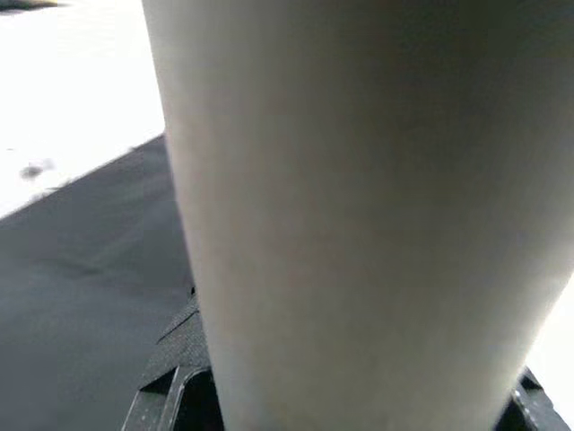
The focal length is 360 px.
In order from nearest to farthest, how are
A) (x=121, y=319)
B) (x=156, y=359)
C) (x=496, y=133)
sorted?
1. (x=496, y=133)
2. (x=156, y=359)
3. (x=121, y=319)

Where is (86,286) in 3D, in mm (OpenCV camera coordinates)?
(-153, 58, 274)

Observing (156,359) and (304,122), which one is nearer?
(304,122)

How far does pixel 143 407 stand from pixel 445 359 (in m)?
0.050

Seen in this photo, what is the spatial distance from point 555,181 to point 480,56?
0.019m

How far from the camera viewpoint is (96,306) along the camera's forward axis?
10.14 inches

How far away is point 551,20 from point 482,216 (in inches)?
0.80

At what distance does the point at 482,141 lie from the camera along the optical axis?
38mm

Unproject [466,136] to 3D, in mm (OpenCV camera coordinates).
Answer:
(19, -8, 38)

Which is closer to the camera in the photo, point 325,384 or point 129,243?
point 325,384

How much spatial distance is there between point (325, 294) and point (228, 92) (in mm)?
28

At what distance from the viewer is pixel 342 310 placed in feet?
0.156

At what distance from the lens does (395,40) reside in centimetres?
3.4

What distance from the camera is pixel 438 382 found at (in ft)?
0.178

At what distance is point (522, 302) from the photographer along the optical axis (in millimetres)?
50

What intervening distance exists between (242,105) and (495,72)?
2.6cm

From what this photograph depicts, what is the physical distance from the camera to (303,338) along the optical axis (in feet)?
0.167

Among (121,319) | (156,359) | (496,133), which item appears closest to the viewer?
(496,133)

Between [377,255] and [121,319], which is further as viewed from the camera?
[121,319]

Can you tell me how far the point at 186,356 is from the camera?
66mm

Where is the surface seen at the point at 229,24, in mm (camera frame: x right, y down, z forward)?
(-6, -19, 37)

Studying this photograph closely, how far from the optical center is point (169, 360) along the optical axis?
66mm

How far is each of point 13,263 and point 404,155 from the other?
35.5 centimetres
